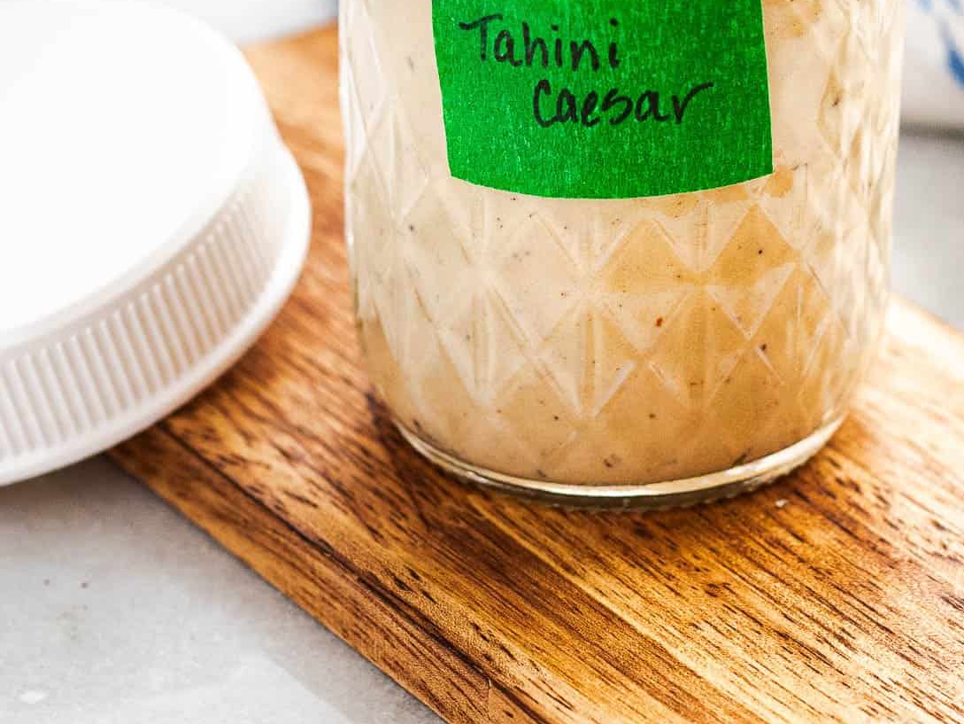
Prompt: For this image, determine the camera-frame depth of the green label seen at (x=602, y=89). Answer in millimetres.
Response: 296 millimetres.

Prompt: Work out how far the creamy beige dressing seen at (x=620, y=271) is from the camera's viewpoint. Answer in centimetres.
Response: 30.7 centimetres.

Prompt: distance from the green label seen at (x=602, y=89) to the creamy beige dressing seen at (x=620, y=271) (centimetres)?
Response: 2.4 centimetres.

